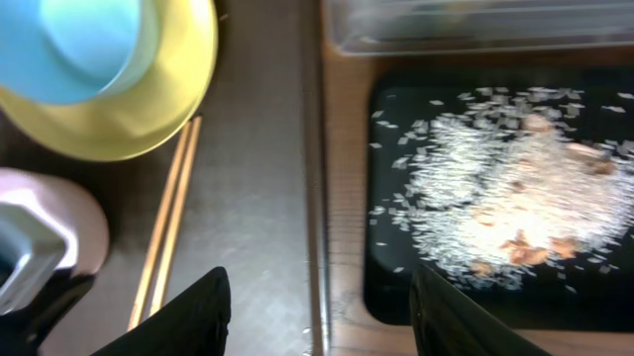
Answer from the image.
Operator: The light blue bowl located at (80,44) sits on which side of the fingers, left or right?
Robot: left
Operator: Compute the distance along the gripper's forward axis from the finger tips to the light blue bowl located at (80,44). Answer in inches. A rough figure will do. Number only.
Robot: 8
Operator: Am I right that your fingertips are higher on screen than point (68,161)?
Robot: no
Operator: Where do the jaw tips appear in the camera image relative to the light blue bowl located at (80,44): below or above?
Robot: below
